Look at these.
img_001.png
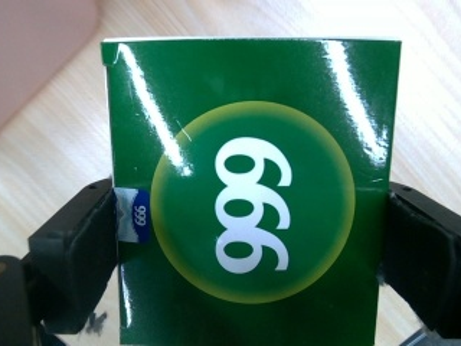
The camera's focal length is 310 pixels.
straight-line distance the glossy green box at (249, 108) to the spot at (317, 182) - 3 centimetres.
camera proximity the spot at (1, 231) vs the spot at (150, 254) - The spot at (150, 254).
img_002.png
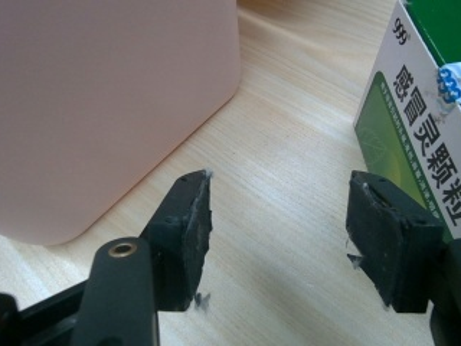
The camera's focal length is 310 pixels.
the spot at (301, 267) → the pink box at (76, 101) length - 11 centimetres.
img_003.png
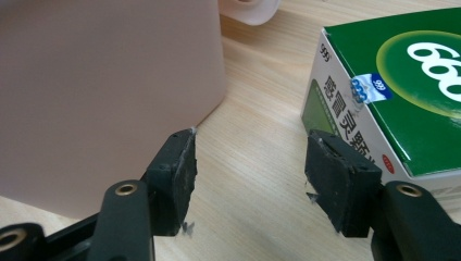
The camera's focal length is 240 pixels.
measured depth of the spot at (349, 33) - 12 centimetres.
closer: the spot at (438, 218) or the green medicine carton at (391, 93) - The spot at (438, 218).
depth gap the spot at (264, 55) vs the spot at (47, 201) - 11 centimetres.
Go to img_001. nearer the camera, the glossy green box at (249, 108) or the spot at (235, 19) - The glossy green box at (249, 108).
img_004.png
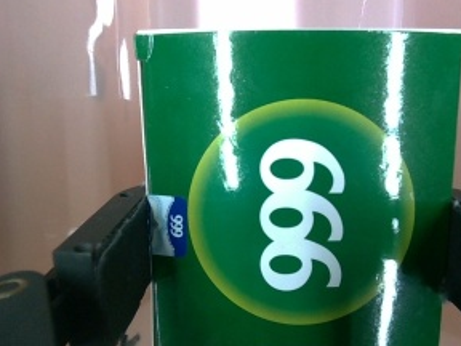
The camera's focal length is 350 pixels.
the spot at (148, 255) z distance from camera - 9 centimetres.
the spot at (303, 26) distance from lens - 20 centimetres.
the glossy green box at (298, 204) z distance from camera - 8 centimetres.
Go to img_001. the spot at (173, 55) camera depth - 8 centimetres.
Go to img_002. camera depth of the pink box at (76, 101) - 11 centimetres.
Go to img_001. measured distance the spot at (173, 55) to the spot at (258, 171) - 4 centimetres.
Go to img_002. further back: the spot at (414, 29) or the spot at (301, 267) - The spot at (301, 267).
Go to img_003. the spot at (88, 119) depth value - 11 centimetres.
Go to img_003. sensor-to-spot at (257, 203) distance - 15 centimetres.
